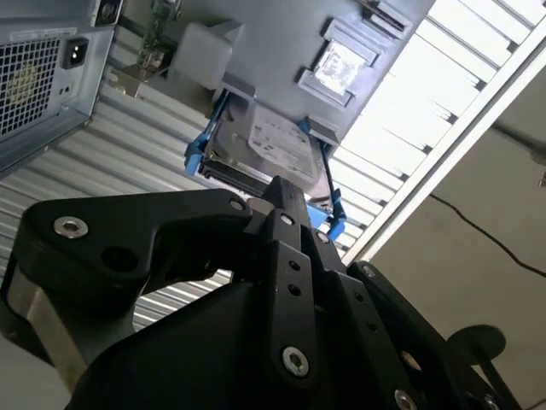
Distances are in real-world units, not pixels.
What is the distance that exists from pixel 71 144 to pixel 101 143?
3.4 centimetres

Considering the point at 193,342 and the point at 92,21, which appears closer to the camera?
the point at 193,342

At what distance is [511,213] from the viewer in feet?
4.500

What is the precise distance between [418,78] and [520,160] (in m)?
1.199

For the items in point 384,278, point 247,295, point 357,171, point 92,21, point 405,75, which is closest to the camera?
point 247,295

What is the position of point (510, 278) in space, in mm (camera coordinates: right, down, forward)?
(1121, 350, 1571)

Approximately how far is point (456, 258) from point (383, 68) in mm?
1436

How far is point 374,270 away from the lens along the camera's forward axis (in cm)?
11.8

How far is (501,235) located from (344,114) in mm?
1435

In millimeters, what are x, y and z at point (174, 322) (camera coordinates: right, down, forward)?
(-20, 24, 67)

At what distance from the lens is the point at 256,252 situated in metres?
0.105

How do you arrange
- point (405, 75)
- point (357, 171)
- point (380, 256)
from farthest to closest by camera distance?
point (380, 256) → point (357, 171) → point (405, 75)

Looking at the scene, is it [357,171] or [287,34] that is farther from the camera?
[357,171]

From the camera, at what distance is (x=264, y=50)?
1.026ft

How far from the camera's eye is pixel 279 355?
0.202ft

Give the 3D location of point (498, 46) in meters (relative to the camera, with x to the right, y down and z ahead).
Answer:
(0.216, -0.150, 0.318)

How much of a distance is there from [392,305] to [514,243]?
1.701m

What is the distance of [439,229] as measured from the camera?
142.2cm

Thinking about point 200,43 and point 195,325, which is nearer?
point 195,325

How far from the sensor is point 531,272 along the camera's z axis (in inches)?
60.98

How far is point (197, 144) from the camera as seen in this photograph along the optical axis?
0.215m

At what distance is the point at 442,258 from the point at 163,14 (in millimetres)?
1562

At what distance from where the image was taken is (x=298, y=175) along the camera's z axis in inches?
9.85
